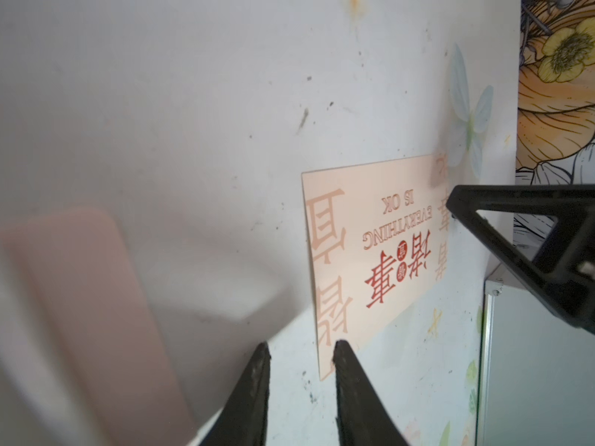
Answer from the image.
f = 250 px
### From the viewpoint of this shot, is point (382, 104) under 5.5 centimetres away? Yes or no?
no

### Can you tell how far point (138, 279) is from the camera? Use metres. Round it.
0.07

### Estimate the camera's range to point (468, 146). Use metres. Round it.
0.21

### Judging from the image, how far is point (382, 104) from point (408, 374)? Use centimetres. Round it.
17

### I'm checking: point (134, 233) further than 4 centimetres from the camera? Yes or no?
yes

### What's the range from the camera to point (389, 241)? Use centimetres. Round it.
15

